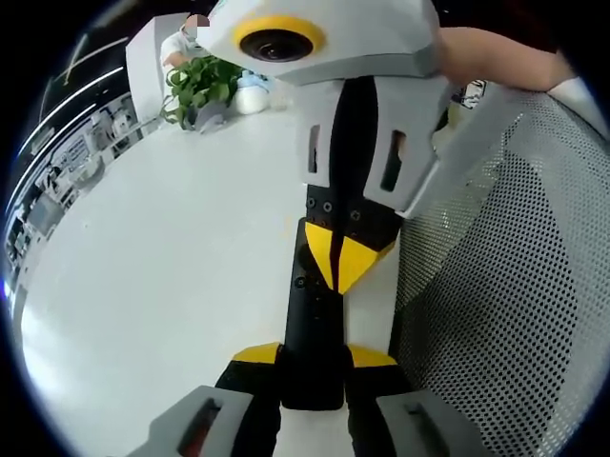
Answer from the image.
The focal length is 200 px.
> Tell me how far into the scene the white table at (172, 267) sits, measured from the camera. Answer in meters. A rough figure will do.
0.17 meters.
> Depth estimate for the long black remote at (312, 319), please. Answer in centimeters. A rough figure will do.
I'd estimate 12 centimeters.
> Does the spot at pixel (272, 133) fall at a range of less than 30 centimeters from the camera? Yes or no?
no
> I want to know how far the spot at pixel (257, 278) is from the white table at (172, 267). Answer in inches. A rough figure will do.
About 4 inches apart.
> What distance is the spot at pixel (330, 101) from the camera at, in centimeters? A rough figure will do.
Close to 7 centimeters.
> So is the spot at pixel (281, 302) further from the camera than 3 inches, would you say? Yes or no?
yes
